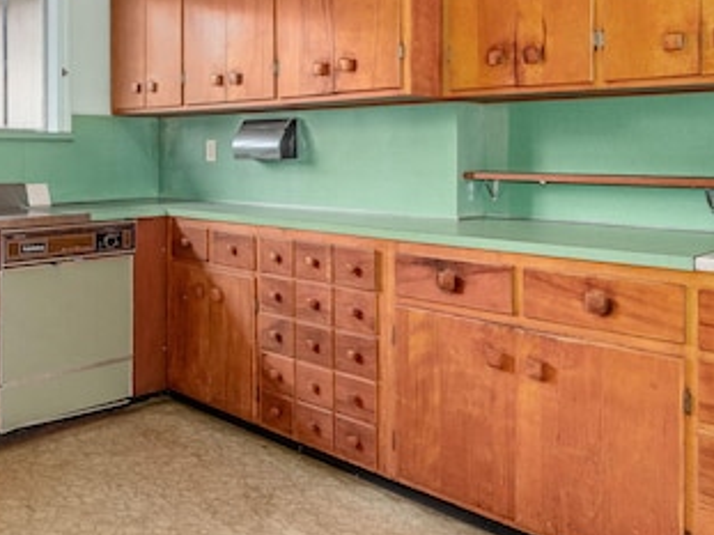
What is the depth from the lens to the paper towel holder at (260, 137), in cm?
369.7
